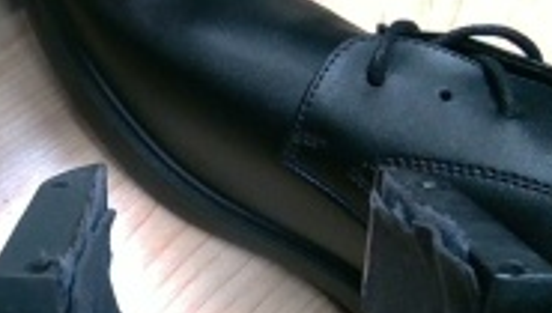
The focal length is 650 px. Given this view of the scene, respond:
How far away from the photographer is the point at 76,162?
22.2 cm

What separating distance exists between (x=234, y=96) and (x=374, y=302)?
103 mm

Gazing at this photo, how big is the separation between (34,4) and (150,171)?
0.242 feet

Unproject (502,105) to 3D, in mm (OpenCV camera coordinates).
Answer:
(61, -13, 191)

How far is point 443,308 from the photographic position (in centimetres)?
8.7

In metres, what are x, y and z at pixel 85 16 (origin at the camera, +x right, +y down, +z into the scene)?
(-0.066, -0.048, 0.218)

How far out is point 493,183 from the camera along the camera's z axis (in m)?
0.18

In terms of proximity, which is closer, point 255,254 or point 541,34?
point 255,254

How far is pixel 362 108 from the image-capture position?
7.65 inches

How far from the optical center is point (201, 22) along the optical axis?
0.21m

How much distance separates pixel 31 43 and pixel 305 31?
10.6 centimetres

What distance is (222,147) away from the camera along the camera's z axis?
0.21 metres

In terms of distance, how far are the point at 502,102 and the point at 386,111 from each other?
0.03 meters

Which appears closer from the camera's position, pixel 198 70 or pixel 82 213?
pixel 82 213

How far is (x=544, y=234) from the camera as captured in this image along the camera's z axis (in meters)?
0.18

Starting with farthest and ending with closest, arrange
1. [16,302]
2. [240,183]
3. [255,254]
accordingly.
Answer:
[255,254]
[240,183]
[16,302]

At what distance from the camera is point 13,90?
0.23 m

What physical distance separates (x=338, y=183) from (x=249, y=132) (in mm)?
31

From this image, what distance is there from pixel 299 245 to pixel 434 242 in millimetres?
133

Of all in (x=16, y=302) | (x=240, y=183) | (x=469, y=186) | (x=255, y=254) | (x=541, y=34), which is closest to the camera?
(x=16, y=302)

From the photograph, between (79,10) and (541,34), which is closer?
(79,10)

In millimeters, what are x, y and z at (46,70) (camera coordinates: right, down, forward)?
(-86, -33, 236)

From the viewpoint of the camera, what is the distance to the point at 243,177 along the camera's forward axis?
0.693 feet
